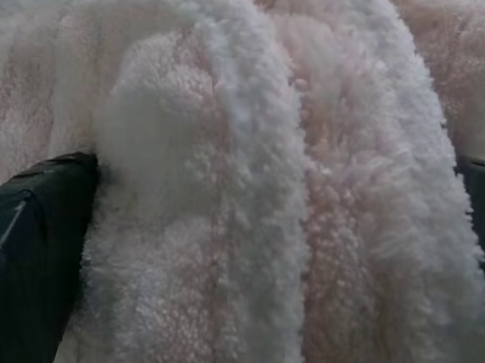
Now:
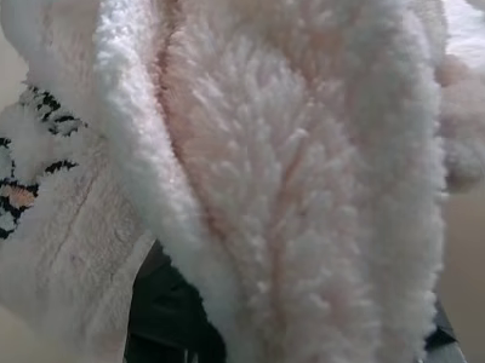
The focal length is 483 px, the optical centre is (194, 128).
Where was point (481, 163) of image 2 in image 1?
moved
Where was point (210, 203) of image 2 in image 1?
moved
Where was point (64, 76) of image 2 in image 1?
moved
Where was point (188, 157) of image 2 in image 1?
moved
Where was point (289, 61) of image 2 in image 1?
moved
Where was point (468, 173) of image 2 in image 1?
moved
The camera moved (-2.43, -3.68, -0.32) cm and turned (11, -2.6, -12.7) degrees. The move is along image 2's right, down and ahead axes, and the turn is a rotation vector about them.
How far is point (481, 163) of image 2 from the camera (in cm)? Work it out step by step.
In image 1: it moved, so can't triangulate
Depth by eye ≈ 7.3 cm
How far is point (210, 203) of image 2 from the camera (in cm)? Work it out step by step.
In image 1: it moved, so can't triangulate
Depth by eye ≈ 5.8 cm
